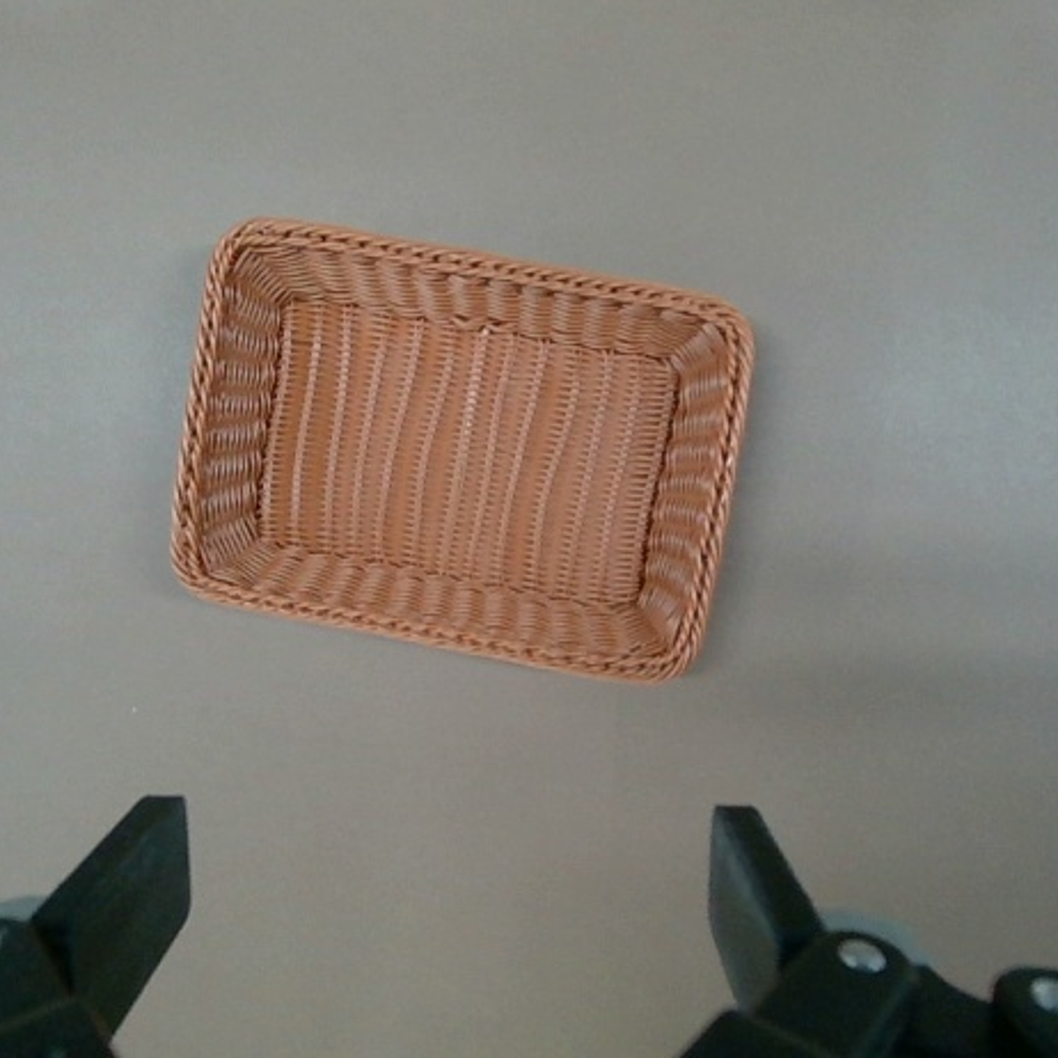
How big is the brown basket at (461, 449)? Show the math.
Real span: about 34.5 cm
Edges: (190, 400), (728, 499)
Apparent span = sqrt((728 - 190)^2 + (499 - 400)^2) = 547 px
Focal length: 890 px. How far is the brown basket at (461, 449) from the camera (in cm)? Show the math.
Distance from the camera = focal length * real span / apparent span = 890 * 34.5 / 547 = 56.1 cm
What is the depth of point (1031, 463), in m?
0.599
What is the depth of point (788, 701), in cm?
61.6
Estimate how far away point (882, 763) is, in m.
0.616
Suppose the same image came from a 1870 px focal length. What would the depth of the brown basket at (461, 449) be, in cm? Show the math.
Distance from the camera = focal length * real span / apparent span = 1870 * 34.5 / 547 = 117.9 cm
